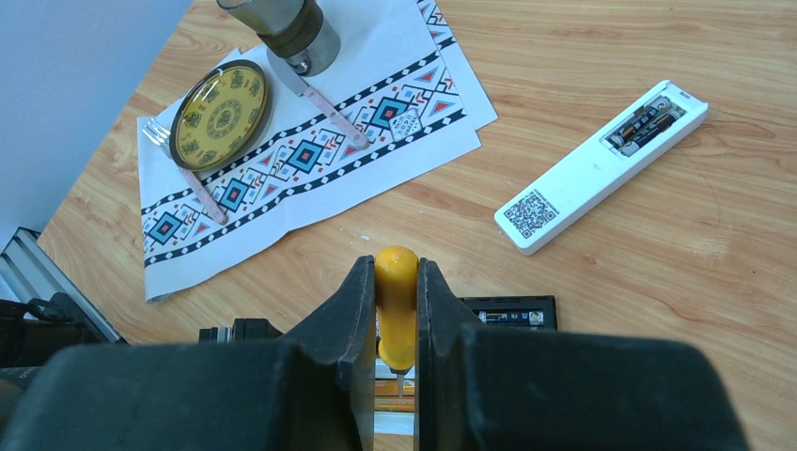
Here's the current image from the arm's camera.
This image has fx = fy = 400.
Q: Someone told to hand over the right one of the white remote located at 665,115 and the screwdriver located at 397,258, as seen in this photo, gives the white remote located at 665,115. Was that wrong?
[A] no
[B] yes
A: A
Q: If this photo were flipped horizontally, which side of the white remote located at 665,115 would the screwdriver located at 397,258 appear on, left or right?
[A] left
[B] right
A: B
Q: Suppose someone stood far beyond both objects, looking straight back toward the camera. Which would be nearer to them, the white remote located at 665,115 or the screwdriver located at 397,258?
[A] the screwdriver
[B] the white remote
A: B
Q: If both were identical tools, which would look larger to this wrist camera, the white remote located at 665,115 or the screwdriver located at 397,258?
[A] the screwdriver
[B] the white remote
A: A
